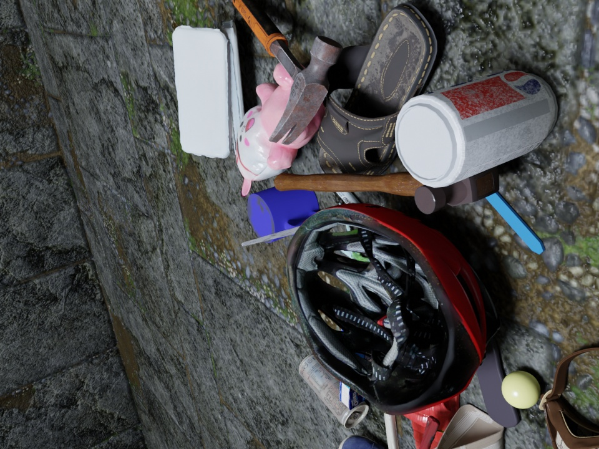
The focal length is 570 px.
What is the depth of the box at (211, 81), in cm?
91.2
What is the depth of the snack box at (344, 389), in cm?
83.7
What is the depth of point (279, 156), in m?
0.794
